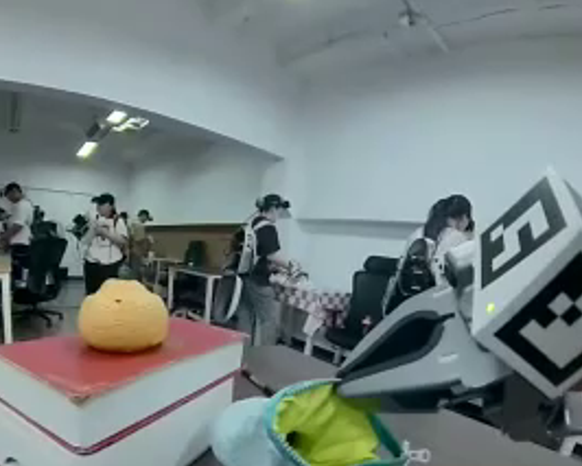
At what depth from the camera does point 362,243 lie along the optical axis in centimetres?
342.4

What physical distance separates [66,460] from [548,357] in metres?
0.316

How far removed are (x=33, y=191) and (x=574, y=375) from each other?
6.631 m

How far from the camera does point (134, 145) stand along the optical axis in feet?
19.945

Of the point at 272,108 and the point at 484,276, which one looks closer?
the point at 484,276

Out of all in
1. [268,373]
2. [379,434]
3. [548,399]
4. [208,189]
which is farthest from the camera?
[208,189]

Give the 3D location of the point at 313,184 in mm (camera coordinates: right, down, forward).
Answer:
(253, -538, 3795)

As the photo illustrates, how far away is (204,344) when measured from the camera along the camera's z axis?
357mm

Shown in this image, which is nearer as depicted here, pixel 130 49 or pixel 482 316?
pixel 482 316

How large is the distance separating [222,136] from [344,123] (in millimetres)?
1277

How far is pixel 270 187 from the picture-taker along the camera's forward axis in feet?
13.841

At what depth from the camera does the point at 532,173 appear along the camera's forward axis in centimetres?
243.9

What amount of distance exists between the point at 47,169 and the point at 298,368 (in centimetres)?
623.2

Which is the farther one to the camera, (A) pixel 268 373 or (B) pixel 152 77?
(B) pixel 152 77

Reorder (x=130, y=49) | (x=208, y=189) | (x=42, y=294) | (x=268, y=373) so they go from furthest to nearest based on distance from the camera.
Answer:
(x=208, y=189)
(x=42, y=294)
(x=130, y=49)
(x=268, y=373)

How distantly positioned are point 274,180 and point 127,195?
3554 mm

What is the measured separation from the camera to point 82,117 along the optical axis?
494.9cm

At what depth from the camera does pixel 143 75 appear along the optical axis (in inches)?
107.53

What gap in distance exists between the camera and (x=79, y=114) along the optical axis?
4.874 metres

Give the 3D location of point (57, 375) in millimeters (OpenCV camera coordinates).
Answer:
(-185, 101, 206)

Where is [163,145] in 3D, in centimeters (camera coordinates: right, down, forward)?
(-223.0, -164.0, 585.6)

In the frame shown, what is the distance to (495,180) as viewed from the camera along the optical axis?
8.605ft

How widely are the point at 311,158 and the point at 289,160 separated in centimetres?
31.4
